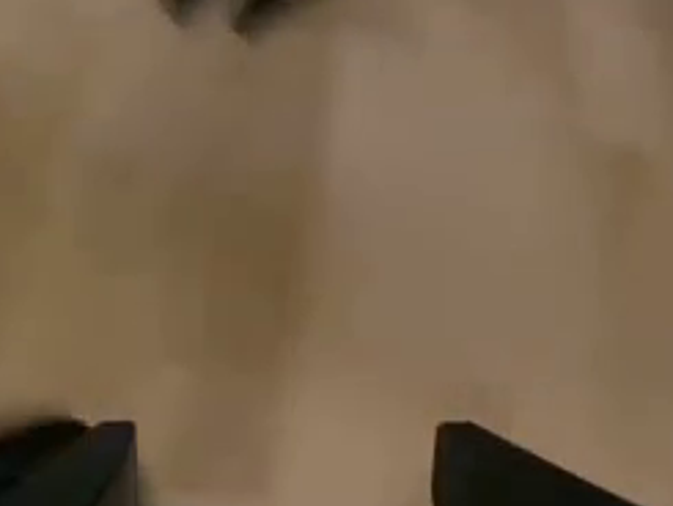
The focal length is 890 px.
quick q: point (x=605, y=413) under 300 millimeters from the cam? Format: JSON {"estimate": false}
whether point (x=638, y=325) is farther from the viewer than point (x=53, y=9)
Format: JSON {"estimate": false}
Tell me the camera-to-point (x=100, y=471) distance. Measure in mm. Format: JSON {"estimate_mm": 87}
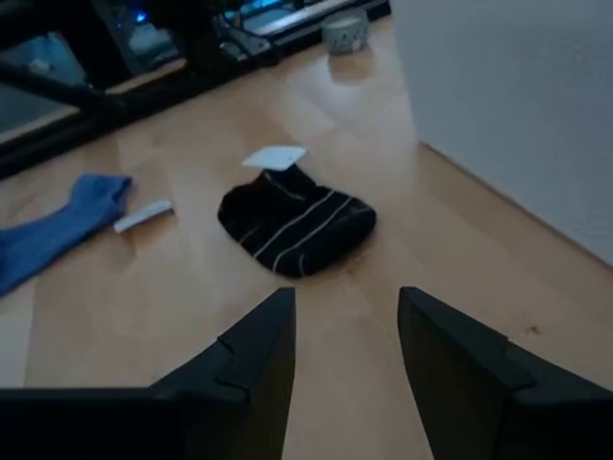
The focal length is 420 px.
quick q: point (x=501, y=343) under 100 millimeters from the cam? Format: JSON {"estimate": true}
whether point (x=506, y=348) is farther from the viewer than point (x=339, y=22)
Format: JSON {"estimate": false}
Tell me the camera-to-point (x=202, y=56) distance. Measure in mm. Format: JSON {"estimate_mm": 548}
